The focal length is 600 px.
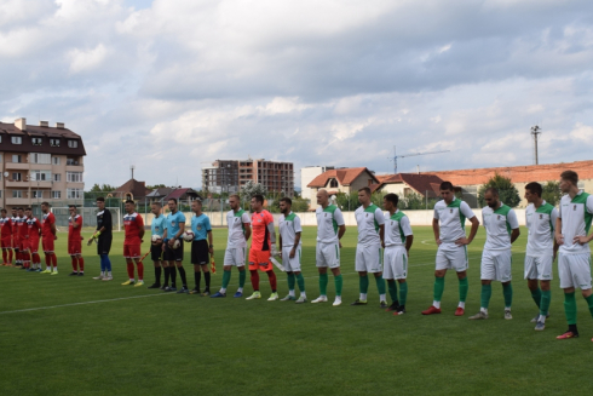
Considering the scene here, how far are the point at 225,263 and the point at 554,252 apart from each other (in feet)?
22.1

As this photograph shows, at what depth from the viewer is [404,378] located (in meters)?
6.23

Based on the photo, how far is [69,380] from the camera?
652 cm

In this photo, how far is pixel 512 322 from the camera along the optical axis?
921 cm

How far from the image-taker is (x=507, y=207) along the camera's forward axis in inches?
375

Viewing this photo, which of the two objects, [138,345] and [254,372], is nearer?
[254,372]

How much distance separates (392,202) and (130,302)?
19.1ft

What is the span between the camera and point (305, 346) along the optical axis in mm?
7834

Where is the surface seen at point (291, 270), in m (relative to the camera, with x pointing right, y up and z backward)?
(-0.10, -1.46, -11.97)

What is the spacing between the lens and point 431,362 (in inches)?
270

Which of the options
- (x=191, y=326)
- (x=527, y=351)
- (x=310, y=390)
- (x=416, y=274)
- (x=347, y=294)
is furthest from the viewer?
(x=416, y=274)

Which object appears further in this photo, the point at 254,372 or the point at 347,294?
the point at 347,294

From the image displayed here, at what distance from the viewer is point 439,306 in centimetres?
1048

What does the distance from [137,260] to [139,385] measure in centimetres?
954

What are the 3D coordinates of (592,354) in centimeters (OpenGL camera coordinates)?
(356, -188, -707)

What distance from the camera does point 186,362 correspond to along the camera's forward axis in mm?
7188

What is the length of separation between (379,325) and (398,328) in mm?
417

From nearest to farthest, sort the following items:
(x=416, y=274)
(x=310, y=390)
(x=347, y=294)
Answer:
(x=310, y=390)
(x=347, y=294)
(x=416, y=274)

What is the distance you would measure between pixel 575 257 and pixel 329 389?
393cm

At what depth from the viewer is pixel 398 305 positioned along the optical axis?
1042cm

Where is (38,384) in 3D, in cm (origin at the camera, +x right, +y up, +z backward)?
(-274, -198, -641)

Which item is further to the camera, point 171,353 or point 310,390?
point 171,353

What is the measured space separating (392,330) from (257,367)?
2.76 meters
